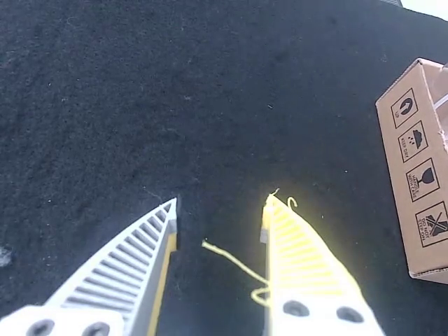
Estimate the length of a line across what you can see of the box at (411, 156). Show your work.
Actual size ≈ 15.6 cm
Endpoints: (411, 64), (411, 276)
Size in pixels = 276 - 64 = 212 px
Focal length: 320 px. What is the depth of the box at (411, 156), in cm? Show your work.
Depth = focal length · actual size / size in pixels = 320 · 15.6 / 212 = 23.5 cm
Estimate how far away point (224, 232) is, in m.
0.196
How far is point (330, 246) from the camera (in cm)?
20.8
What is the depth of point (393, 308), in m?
0.195
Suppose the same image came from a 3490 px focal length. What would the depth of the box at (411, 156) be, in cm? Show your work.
Depth = focal length · actual size / size in pixels = 3490 · 15.6 / 212 = 256.8 cm
